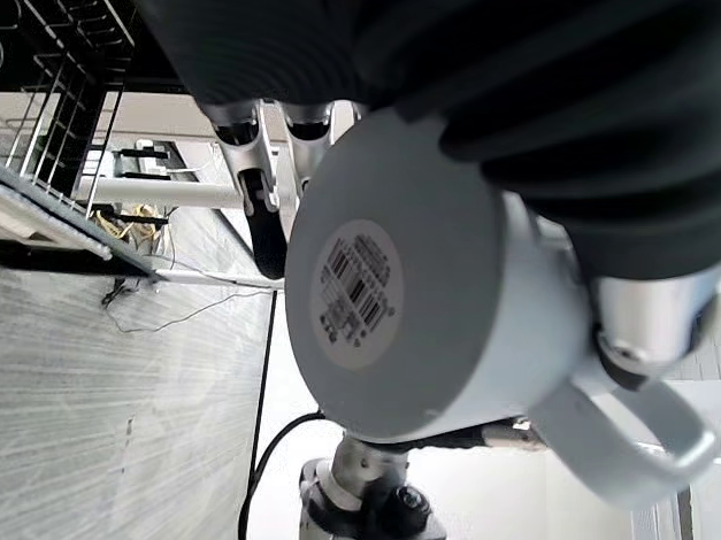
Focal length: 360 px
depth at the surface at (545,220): 2.6 in
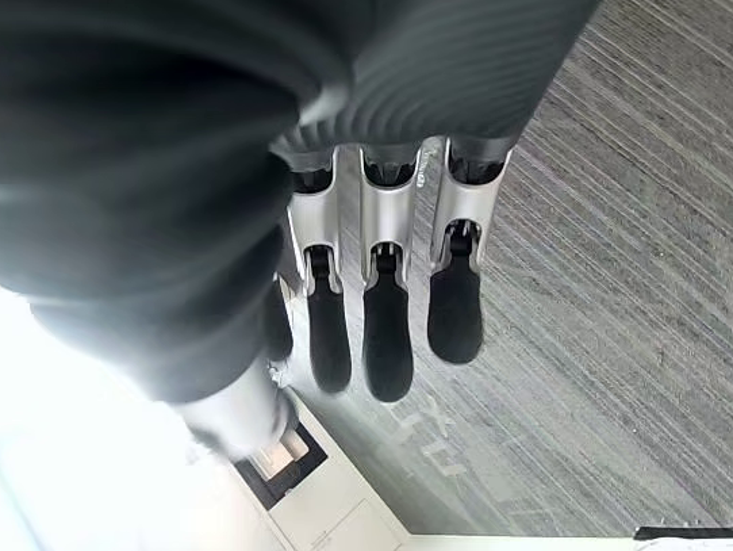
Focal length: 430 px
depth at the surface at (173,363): 2.5 in
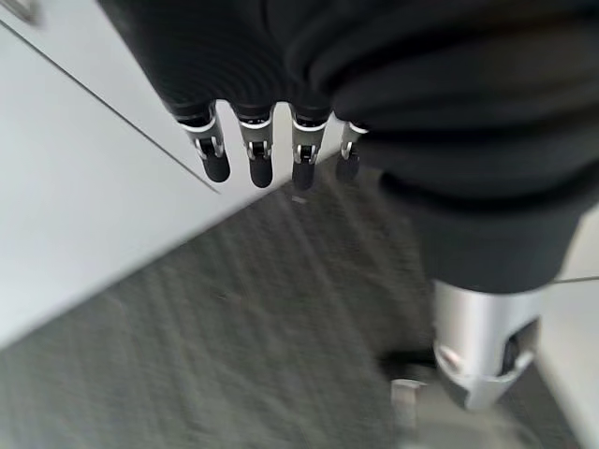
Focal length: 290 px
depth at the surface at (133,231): 23.7 in
